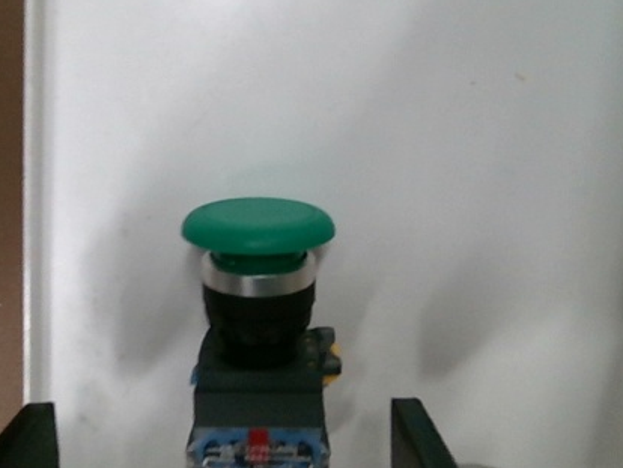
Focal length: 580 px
The vector from the button at (258, 348) to the surface at (571, 209) has a length of 0.10 metres.
In the comparison between the button at (258, 348) and the surface at (498, 354), the closer to the camera is the button at (258, 348).
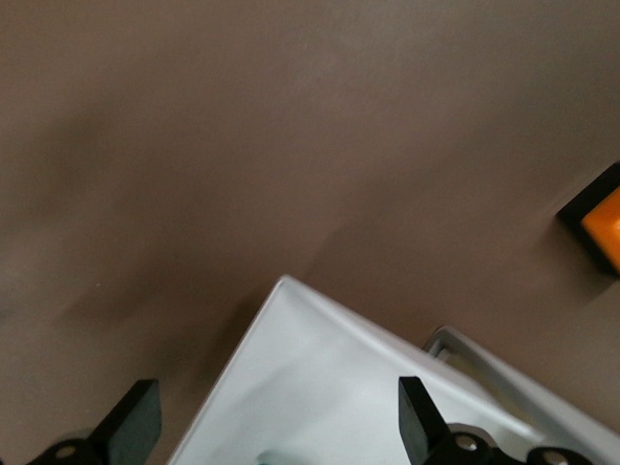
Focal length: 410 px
The vector from the drawer at (314, 403) to the surface at (343, 161) has a length of 0.19 metres.
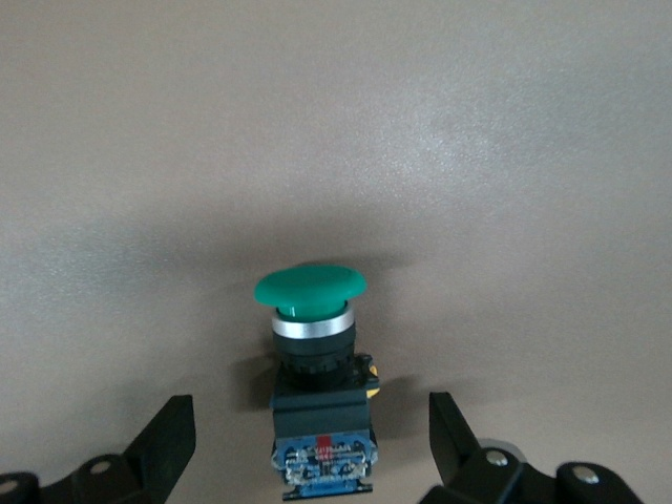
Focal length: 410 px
The vector from the green-capped button at (315, 368) to the surface at (374, 352) has a length of 0.03 metres.
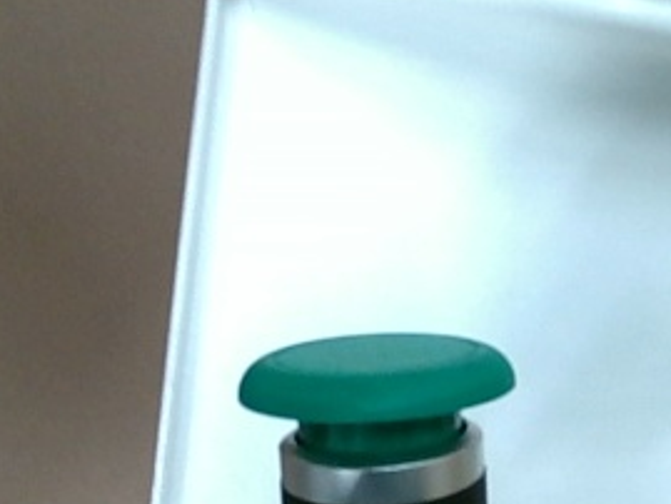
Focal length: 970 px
The vector from the surface at (569, 263) to the cap at (380, 378) has a length of 0.11 metres.
